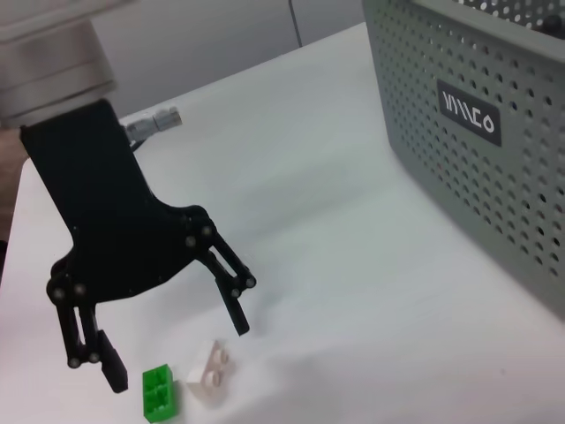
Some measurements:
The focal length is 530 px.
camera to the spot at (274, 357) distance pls 33.0 cm
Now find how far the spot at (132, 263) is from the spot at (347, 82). 40.0 cm
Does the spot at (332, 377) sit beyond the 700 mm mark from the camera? Nope
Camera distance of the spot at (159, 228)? 26.0 cm
